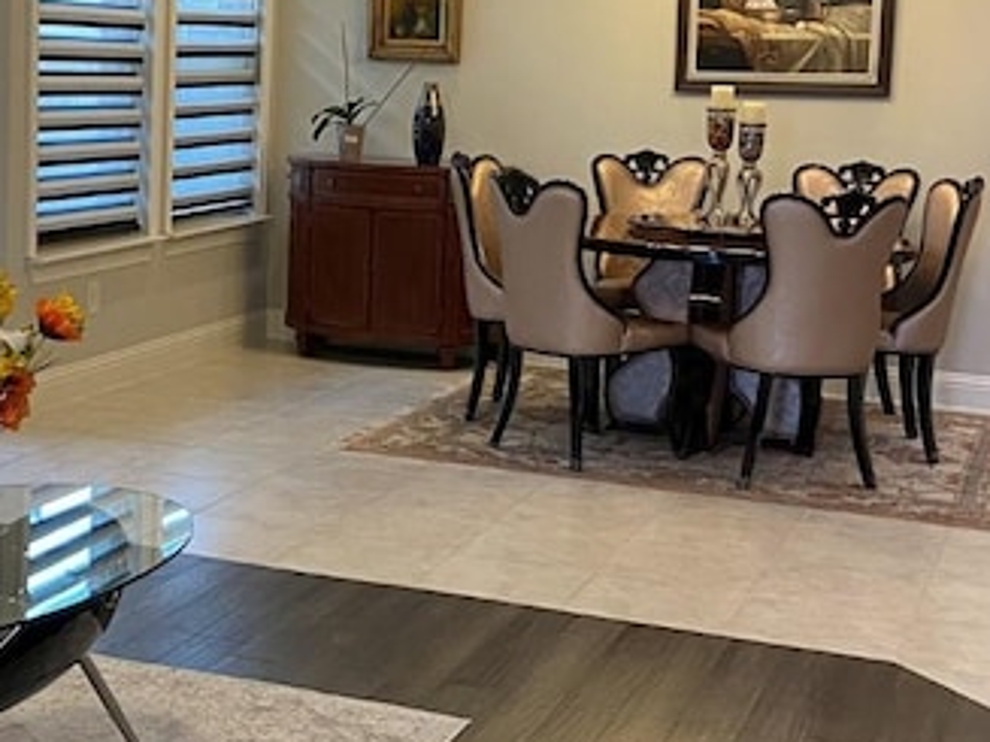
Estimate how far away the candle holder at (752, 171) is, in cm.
634.0
